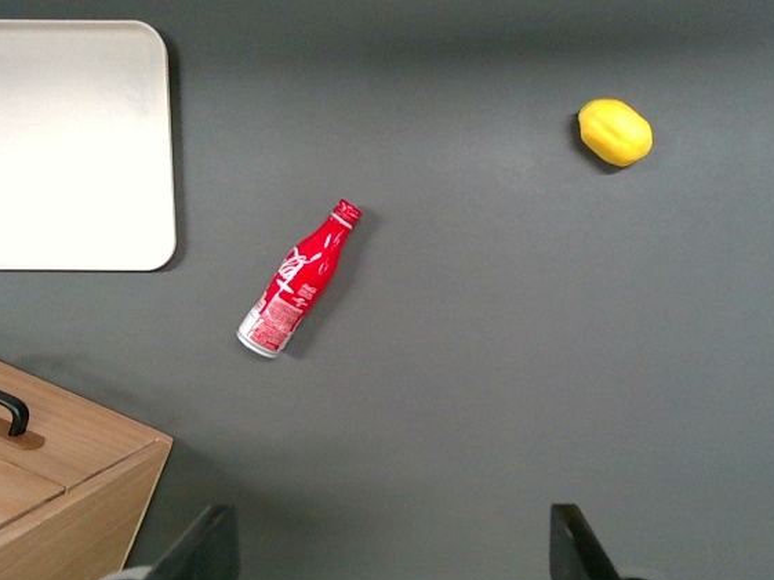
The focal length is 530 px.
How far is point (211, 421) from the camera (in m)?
0.627
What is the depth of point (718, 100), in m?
0.589
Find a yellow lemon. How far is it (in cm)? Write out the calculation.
Position in the image: (614, 130)
Edges: (584, 106), (644, 157)
Apparent span = √((644 − 584)² + (157 − 106)²) = 79 px
Actual span ≈ 8.3 cm
Depth = focal length × actual span / apparent span = 530 × 8.3 / 79 = 55.7 cm
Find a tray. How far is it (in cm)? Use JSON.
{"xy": [72, 138], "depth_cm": 59.5}
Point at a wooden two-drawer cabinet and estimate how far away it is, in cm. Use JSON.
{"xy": [57, 511], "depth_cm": 44.7}
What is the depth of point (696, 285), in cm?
60.7
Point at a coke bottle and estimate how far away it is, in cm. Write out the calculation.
Position in the image: (297, 279)
Edges: (252, 351), (352, 204)
Apparent span = √((352 − 252)² + (351 − 204)²) = 178 px
Actual span ≈ 19.1 cm
Depth = focal length × actual span / apparent span = 530 × 19.1 / 178 = 56.9 cm
